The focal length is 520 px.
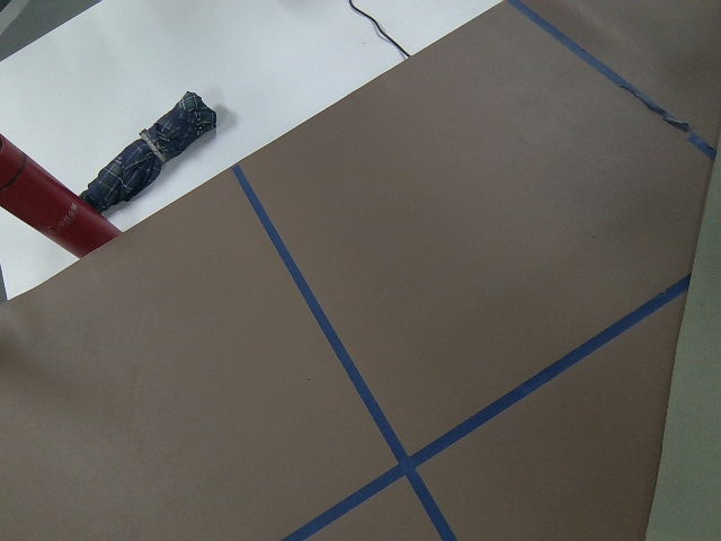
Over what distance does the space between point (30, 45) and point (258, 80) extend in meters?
0.542

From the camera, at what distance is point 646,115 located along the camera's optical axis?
533 mm

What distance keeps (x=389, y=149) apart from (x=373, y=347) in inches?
9.15

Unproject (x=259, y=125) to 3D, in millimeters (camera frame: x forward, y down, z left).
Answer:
(793, -224, 153)

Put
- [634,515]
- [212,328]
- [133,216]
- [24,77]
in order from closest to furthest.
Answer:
[634,515]
[212,328]
[133,216]
[24,77]

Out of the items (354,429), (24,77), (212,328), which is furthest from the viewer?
(24,77)

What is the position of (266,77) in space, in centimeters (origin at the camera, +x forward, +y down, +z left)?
(83.7, -31.4, 15.1)

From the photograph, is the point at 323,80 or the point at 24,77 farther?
the point at 24,77

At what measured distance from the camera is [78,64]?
96.3cm

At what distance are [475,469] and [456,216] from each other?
24.2 cm

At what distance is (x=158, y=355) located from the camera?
21.36 inches

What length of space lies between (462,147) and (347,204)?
0.457 ft

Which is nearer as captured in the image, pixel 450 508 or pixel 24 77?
pixel 450 508

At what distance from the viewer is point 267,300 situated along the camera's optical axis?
542 mm

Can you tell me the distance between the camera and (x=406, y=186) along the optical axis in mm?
564

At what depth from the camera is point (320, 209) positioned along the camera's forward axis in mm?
578

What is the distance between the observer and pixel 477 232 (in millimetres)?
521

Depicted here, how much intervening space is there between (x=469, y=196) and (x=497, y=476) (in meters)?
0.270

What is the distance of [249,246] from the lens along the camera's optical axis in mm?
577

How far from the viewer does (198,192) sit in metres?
0.628

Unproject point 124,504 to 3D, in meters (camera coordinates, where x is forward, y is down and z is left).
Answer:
(0.482, 0.213, 0.218)

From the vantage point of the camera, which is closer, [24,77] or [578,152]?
[578,152]

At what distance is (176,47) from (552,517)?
91.2cm
